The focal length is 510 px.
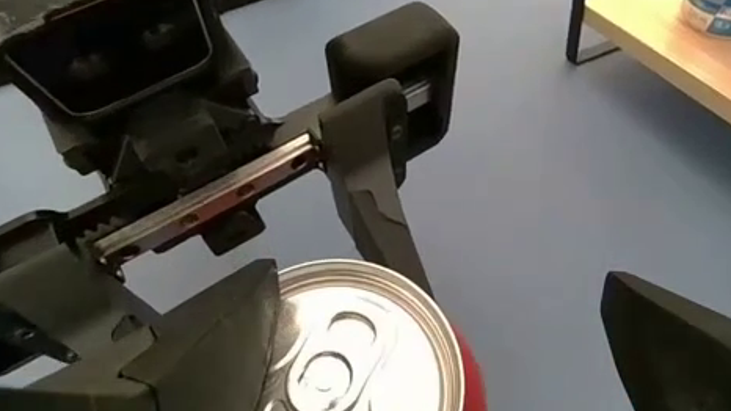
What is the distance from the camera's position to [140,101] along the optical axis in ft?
0.490

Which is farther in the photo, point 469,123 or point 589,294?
point 469,123

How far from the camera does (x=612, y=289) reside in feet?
0.327

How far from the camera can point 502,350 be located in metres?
0.217

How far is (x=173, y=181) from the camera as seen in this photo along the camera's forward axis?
161 millimetres

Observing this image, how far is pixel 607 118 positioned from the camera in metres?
0.304

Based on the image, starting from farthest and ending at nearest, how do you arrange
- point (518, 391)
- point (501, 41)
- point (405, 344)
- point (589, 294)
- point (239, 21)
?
point (239, 21) → point (501, 41) → point (589, 294) → point (518, 391) → point (405, 344)

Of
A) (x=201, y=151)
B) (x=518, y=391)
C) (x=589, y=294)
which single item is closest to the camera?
(x=201, y=151)

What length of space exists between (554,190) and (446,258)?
74mm

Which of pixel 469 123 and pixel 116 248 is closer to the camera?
pixel 116 248

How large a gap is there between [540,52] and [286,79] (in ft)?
0.614

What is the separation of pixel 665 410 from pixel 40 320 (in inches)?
5.66

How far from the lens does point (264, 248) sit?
282 millimetres

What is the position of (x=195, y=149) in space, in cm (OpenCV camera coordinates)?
(-5.2, -1.7, 15.8)

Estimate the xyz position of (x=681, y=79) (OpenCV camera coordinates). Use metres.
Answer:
(0.167, -0.067, 0.257)

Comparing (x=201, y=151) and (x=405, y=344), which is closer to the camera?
(x=405, y=344)

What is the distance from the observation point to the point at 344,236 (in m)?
0.277

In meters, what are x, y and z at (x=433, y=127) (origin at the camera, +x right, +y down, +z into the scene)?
(0.028, -0.031, 0.203)

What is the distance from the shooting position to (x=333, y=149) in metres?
0.161

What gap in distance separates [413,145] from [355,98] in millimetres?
45

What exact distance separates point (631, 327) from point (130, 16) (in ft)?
0.423

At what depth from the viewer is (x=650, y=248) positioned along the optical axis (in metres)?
0.238

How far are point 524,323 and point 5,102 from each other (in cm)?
43.9
